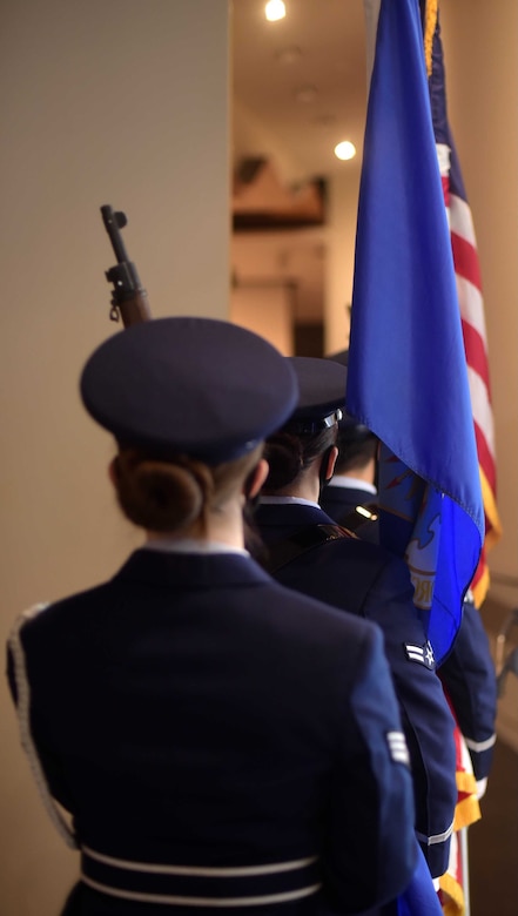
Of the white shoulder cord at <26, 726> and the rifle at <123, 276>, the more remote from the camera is the rifle.
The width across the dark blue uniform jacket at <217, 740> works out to 1.6ft.
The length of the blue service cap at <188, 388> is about 0.8ft.
